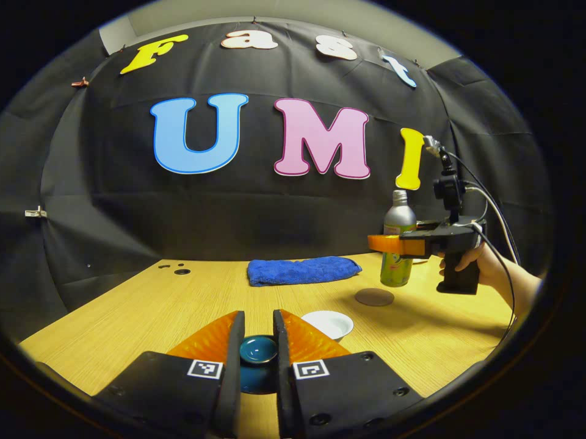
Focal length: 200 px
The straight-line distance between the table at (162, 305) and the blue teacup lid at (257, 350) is 362 mm.
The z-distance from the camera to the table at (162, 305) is 310 mm.
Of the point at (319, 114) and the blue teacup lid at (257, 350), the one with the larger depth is the point at (319, 114).
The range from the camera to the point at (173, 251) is 607 mm.
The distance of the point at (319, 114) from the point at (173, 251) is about 784 mm.
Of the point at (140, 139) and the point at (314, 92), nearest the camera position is the point at (140, 139).
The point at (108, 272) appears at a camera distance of 487 mm.
